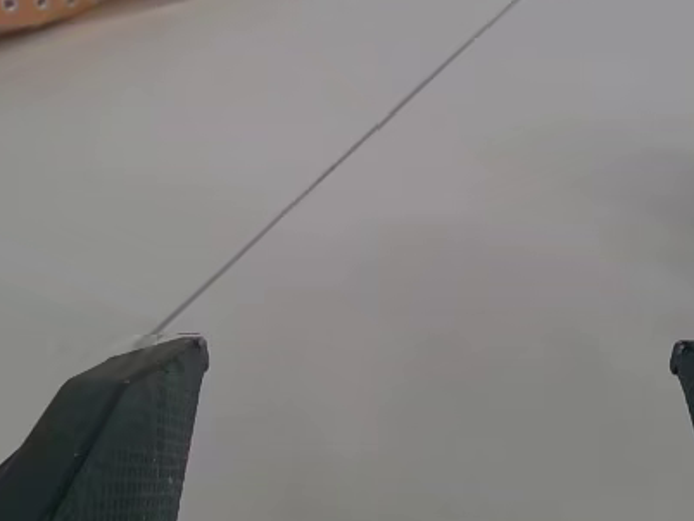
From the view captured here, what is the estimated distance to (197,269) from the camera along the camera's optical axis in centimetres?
25.2

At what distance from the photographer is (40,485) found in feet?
0.20

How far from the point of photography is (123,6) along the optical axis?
42.8 centimetres

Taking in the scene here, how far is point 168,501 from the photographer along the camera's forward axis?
0.275 ft

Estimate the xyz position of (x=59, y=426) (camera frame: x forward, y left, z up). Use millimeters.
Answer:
(69, 29, -17)

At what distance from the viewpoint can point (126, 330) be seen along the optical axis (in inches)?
9.15

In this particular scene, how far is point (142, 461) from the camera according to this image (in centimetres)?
7.6

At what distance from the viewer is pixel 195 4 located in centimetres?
42.3

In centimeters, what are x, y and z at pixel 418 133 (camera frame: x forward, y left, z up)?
(30.1, -3.2, 5.5)

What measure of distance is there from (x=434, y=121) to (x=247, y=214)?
96 millimetres

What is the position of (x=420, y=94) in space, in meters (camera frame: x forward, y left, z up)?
(0.326, -0.035, 0.078)

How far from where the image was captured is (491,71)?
1.106 feet

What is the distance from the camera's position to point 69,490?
0.06 m
